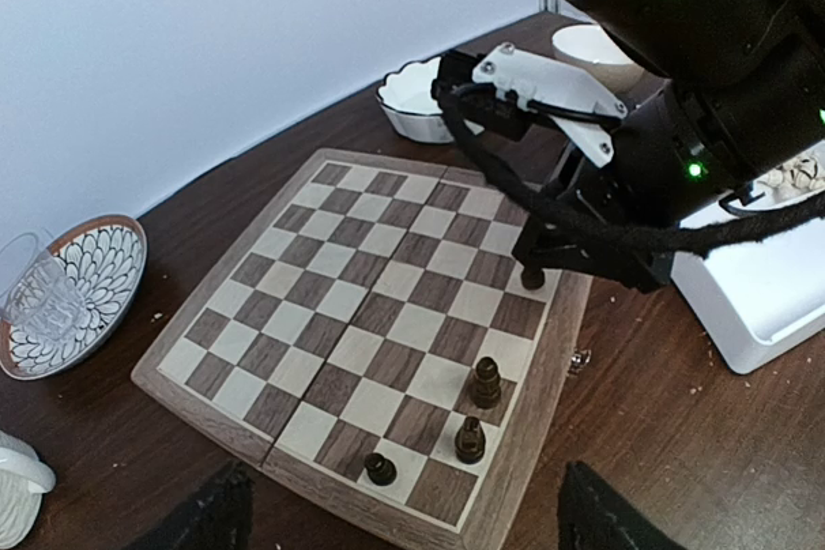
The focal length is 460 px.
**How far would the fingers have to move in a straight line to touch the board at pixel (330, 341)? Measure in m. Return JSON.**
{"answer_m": 0.212}

